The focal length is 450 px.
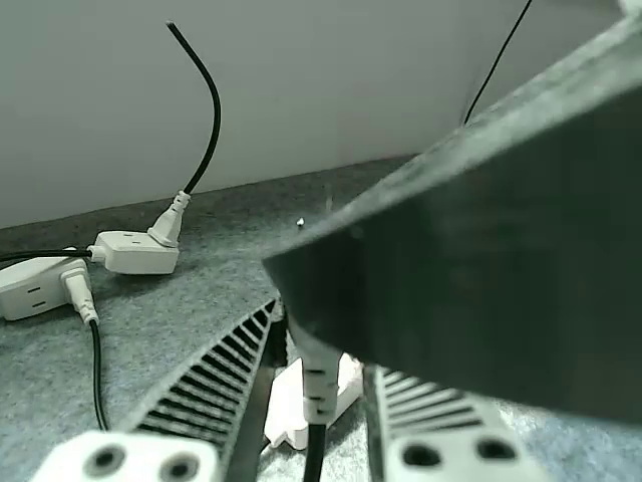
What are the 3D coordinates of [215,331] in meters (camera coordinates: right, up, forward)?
(-0.064, -0.055, 0.274)

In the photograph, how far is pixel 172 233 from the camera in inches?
12.50

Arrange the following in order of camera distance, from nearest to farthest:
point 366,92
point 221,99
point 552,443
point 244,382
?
point 244,382
point 552,443
point 221,99
point 366,92

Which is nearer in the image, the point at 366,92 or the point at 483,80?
the point at 366,92

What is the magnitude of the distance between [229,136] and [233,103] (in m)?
0.03

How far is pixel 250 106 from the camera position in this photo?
1.489 feet

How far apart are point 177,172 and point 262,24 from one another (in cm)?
16.0

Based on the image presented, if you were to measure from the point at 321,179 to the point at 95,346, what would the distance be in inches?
12.41

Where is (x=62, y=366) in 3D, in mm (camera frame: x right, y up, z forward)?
(-137, -66, 242)

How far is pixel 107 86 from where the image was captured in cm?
37.3

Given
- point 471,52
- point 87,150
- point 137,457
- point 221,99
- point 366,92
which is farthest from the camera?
point 471,52

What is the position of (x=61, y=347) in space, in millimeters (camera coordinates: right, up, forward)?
(-144, -59, 254)

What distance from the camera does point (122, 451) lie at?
0.235 ft

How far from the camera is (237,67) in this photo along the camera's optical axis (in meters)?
0.43

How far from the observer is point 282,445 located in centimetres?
21.0

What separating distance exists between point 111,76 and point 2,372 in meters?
0.24

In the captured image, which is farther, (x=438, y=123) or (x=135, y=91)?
(x=438, y=123)

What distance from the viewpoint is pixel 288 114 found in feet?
1.58

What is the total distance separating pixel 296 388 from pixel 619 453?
0.524 ft

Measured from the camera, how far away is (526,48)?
0.65 m

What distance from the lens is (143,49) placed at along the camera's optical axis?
1.238 feet

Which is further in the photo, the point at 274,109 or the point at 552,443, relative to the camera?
the point at 274,109

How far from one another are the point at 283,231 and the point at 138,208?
0.13m
